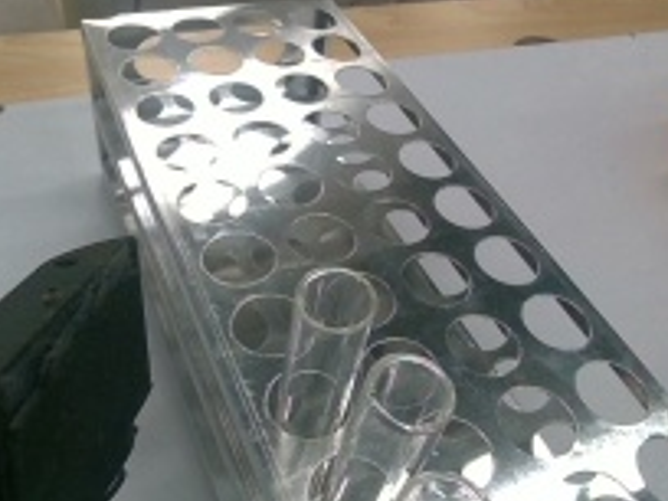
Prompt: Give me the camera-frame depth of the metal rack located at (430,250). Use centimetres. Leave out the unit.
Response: 19.7

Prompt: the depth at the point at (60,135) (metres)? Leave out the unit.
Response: 0.331

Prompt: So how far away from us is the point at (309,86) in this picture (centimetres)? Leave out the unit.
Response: 24.8

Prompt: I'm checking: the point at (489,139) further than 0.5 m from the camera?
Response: no

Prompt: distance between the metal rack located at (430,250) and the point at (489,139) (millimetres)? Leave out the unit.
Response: 192

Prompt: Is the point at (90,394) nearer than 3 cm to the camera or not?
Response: no

